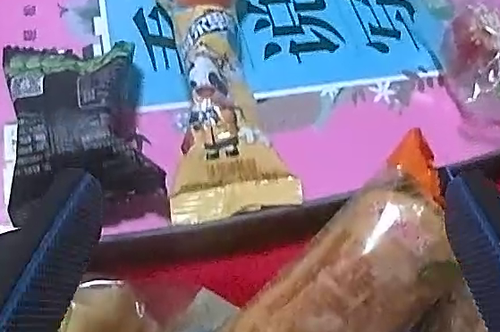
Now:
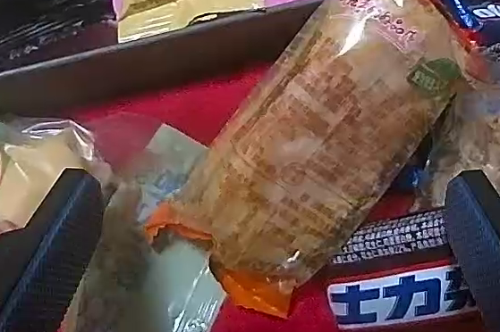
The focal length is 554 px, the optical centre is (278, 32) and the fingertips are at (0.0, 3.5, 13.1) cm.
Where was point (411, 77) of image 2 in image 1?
[421, 273]
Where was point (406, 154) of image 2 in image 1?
[407, 328]
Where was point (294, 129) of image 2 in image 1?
[320, 308]
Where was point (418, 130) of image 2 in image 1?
[419, 311]
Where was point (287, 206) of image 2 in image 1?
out of view
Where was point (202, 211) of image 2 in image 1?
out of view
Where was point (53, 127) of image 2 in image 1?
[108, 285]
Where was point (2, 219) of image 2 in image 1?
out of view
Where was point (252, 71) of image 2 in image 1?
[283, 251]
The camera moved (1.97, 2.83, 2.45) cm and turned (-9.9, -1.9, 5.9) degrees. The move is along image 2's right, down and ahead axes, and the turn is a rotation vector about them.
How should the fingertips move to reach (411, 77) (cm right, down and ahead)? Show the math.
Match in image 1: (421, 273)
Lens distortion: too large to triangulate
Estimated depth ≈ 13.0 cm
Right of the camera = (x − centre x) × depth / focal length = (411 − 278) × 13.0 / 554 = 3.1 cm
Down from the camera = (y − centre y) × depth / focal length = (77 − 32) × 13.0 / 554 = 1.1 cm
Offset = (right, down, depth) − fingertips = (3.1, 1.1, 13.0) − (0.0, 3.5, 13.1) = (3.1, -2.4, -0.1) cm
If I closed now, would that point be between the fingertips? no
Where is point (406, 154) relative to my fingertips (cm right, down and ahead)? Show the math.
Match in image 1: (407, 328)
Lens distortion: too large to triangulate
Estimated depth ≈ 13.6 cm
Right of the camera = (x − centre x) × depth / focal length = (406 − 278) × 13.6 / 554 = 3.1 cm
Down from the camera = (y − centre y) × depth / focal length = (154 − 32) × 13.6 / 554 = 3.0 cm
Offset = (right, down, depth) − fingertips = (3.1, 3.0, 13.6) − (0.0, 3.5, 13.1) = (3.1, -0.5, 0.5) cm
If I closed now, would that point be between the fingertips? maybe
